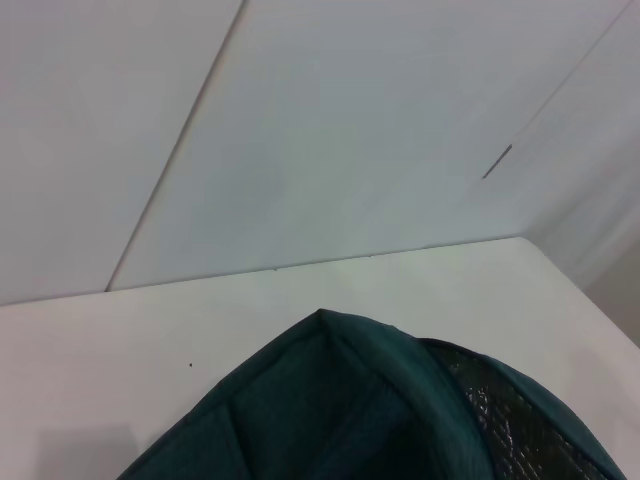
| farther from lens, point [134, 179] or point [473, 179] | point [473, 179] |
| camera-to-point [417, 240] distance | 64.4 cm |
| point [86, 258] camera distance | 36.4 cm |
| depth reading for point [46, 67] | 25.5 cm |
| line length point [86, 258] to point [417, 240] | 37.2 cm |
